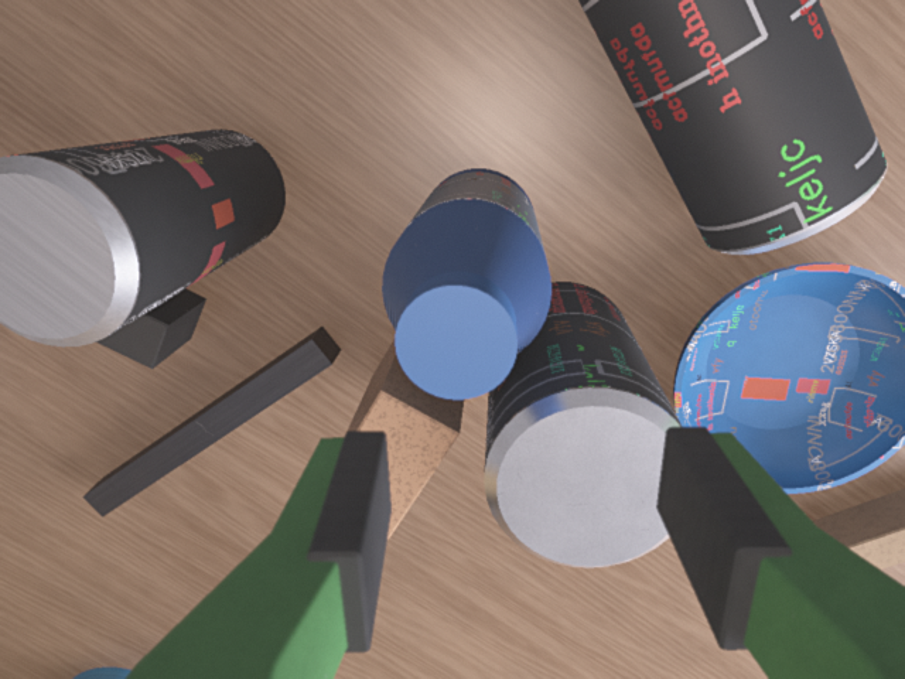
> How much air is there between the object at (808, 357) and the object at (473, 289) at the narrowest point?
about 7.5 cm
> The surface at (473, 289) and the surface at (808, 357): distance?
about 21.9 cm
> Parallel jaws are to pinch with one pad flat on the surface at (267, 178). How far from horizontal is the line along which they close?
about 0°
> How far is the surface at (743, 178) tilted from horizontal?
about 31°
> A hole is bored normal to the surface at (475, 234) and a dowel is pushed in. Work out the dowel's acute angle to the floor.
about 25°
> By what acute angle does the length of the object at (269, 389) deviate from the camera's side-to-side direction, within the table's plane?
about 35°
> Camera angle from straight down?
about 22°
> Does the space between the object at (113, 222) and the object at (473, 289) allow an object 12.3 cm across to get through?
no
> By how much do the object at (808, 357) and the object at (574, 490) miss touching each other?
about 1.6 cm
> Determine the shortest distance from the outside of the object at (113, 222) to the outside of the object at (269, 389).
about 4.9 cm
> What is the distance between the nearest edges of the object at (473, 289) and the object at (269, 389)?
about 6.5 cm
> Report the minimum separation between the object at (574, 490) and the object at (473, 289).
about 1.0 cm
